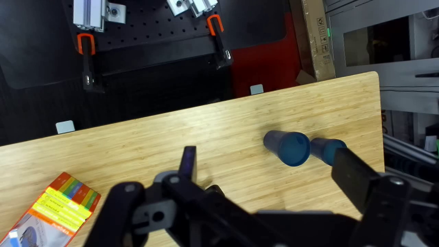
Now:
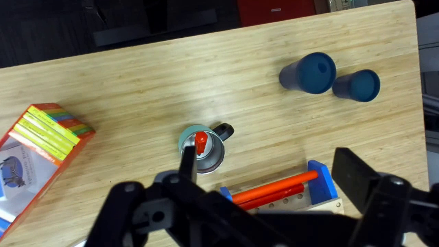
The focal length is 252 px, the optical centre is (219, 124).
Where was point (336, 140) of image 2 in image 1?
[311, 191]
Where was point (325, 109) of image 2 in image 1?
[302, 165]
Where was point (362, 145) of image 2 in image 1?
[333, 194]
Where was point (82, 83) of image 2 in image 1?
[89, 153]
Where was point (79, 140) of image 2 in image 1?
[90, 213]
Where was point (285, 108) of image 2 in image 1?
[268, 166]
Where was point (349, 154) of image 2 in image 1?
on the gripper
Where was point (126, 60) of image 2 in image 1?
[129, 131]
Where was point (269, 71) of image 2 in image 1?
[255, 135]
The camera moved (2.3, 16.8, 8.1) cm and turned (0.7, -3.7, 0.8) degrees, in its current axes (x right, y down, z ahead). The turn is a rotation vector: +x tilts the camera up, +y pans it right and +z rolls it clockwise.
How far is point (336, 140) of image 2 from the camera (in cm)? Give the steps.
Same point in image 1: (311, 191)
Lens distortion: small
Corrected for the turn = (311, 191) rotated by (-0.7, 3.7, -0.8) degrees = (331, 195)
Parallax in y = 195 - 140 = 55 px
Pixels from centre = 195 - 124 = 71 px
Depth = (focal length · move down - pixels from centre · move ahead) / parallax = (252 · 16.8 - 71 · 8.1) / 55 = (4233.6 - 575.1) / 55 = 3658.5 / 55 = 66.5 cm
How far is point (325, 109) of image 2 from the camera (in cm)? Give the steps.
Same point in image 1: (302, 165)
Lens distortion: small
Corrected for the turn = (302, 165) rotated by (-0.7, 3.7, -0.8) degrees = (321, 168)
Parallax in y = 168 - 109 = 59 px
Pixels from centre = 168 - 124 = 44 px
Depth = (focal length · move down - pixels from centre · move ahead) / parallax = (252 · 16.8 - 44 · 8.1) / 59 = (4233.6 - 356.4) / 59 = 3877.2 / 59 = 65.7 cm
